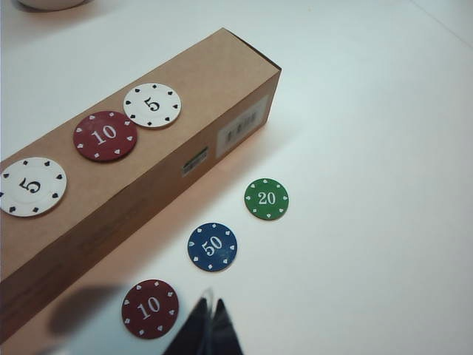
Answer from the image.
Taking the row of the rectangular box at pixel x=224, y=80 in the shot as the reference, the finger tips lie below it.
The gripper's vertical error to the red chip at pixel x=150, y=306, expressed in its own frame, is 0.11 m down.
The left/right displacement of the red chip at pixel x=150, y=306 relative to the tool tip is 0.06 m to the left.
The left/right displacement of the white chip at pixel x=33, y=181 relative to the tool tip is 0.11 m to the left.
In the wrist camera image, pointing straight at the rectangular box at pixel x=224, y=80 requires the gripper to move up.
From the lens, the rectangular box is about 0.25 m away.
